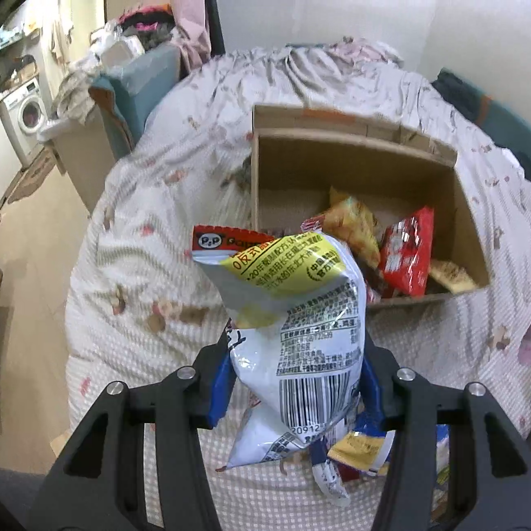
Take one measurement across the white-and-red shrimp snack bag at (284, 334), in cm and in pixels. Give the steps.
Physical size ≈ 4.9 cm
Opposite edges: (228, 344), (364, 322)
Size in the image = √((364 - 228)² + (344 - 322)²) = 138 px
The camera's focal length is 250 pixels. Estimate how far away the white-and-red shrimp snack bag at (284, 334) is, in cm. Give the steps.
Distance from the camera = focal length × physical size / size in the image = 250 × 4.9 / 138 = 8.9 cm
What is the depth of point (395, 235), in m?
0.282
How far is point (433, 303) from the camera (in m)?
0.305
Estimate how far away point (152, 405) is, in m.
0.063
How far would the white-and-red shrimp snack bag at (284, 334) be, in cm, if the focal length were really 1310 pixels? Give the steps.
Distance from the camera = focal length × physical size / size in the image = 1310 × 4.9 / 138 = 46.5 cm
